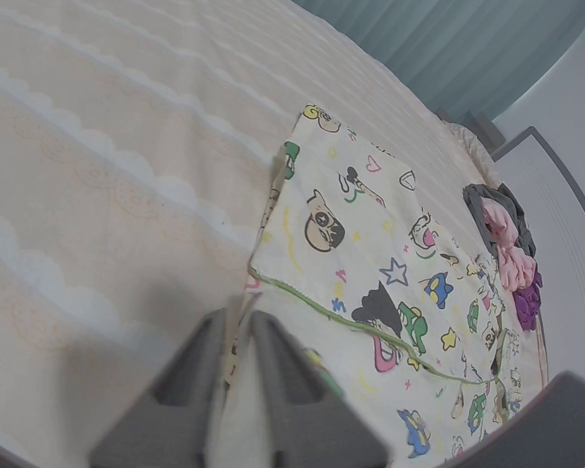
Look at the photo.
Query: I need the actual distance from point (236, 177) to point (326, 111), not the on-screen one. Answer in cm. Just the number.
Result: 20.2
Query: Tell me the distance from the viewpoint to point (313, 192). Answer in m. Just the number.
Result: 0.179
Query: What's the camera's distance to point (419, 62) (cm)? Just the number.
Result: 113.7
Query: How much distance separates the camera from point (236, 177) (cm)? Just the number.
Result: 15.6
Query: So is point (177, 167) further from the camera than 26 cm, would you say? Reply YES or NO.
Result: NO
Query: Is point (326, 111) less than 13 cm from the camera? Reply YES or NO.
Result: NO
